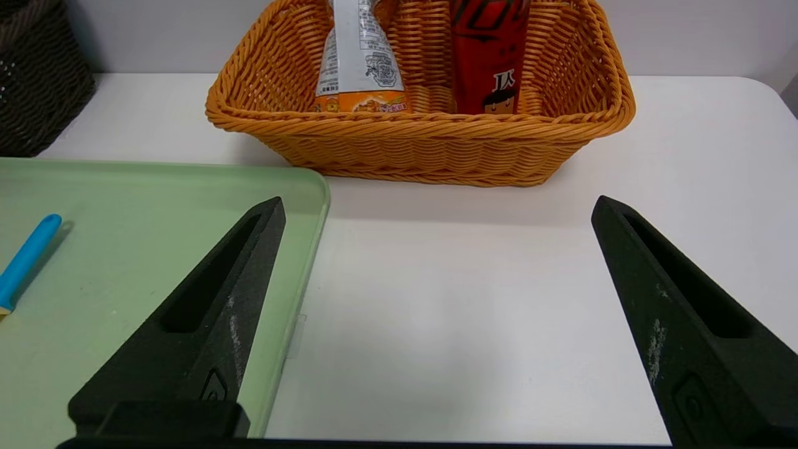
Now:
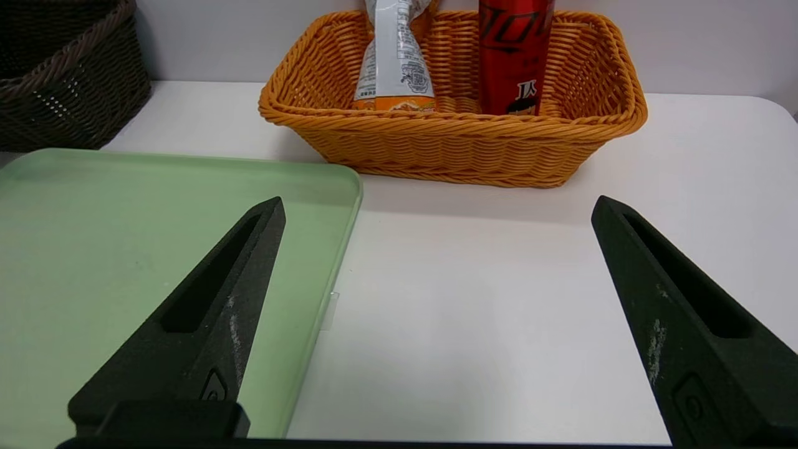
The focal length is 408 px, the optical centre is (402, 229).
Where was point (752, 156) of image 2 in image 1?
[741, 143]
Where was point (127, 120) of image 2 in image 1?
[69, 120]
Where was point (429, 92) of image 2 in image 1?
[397, 85]
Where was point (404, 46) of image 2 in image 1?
[367, 35]
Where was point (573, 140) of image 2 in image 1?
[555, 140]
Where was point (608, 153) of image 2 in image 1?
[593, 148]
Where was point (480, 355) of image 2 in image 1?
[461, 380]
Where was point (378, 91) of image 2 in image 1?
[340, 86]
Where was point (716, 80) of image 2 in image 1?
[703, 60]
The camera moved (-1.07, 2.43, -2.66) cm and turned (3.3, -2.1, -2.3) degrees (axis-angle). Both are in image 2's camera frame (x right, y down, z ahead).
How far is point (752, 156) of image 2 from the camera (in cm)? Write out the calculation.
In image 1: (741, 143)
Lens distortion: small
With the camera's turn undone = (741, 143) rotated by (-3.3, 2.1, 2.3) degrees = (766, 179)
Parallax in y = 179 - 156 = 23 px
Pixels from centre = 179 - 229 = -50 px
Depth = (focal length * move down - pixels from centre * move ahead) / parallax = (408 * 2.43 - (-50) * (-2.66)) / 23 = (991.44 - 133) / 23 = 858.44 / 23 = 37.3 cm
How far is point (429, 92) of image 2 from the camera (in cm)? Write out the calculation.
In image 1: (397, 85)
Lens distortion: small
With the camera's turn undone = (397, 85) rotated by (-3.3, 2.1, 2.3) degrees = (417, 111)
Parallax in y = 111 - 92 = 19 px
Pixels from centre = 111 - 229 = -118 px
Depth = (focal length * move down - pixels from centre * move ahead) / parallax = (408 * 2.43 - (-118) * (-2.66)) / 19 = (991.44 - 313.88) / 19 = 677.56 / 19 = 35.7 cm
